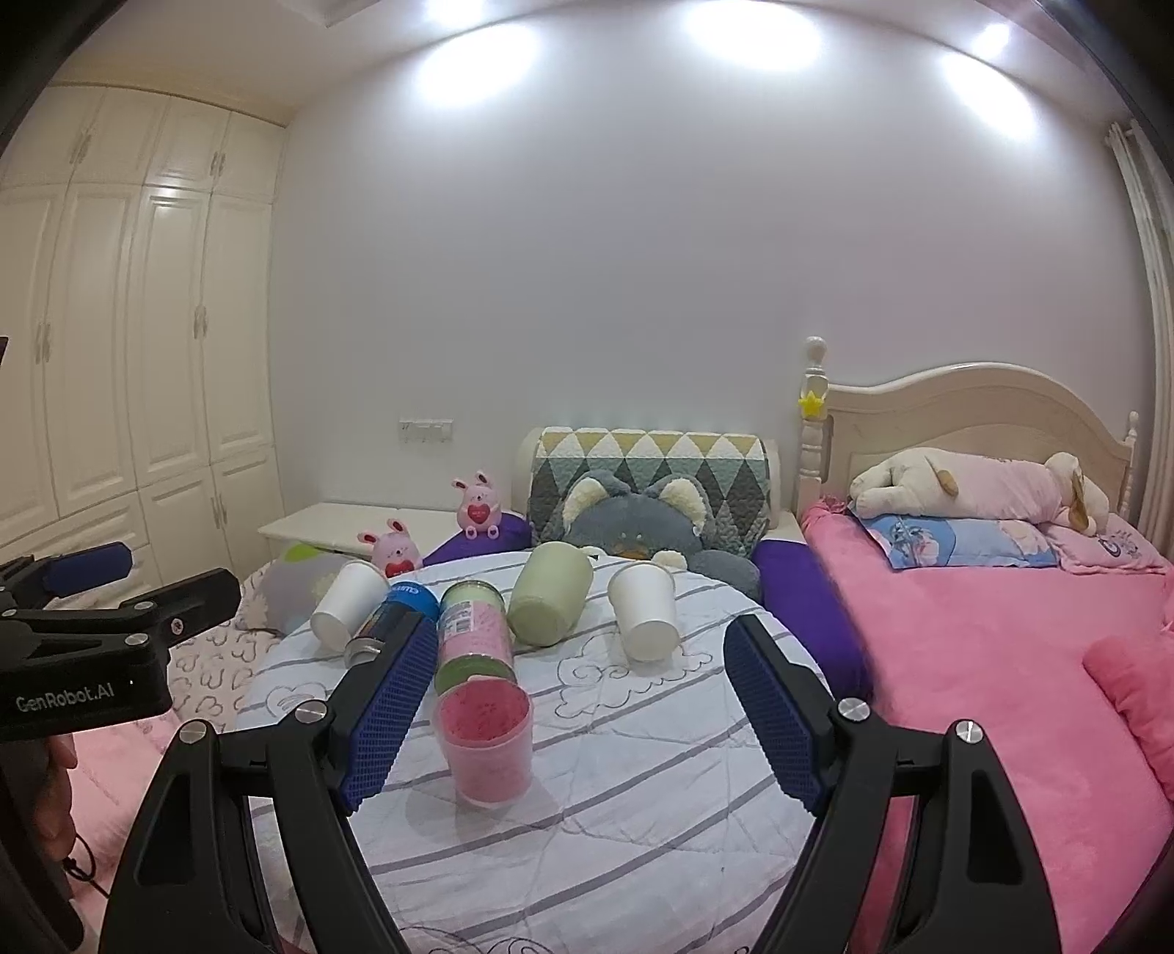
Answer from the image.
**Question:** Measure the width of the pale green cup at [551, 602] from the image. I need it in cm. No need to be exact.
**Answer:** 7cm

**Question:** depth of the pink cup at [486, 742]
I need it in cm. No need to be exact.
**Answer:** 23cm

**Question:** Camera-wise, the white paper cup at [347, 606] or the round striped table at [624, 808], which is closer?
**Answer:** the round striped table

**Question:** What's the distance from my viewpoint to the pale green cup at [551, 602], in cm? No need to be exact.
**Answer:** 42cm

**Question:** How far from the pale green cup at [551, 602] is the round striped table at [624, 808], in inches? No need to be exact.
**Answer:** 8in

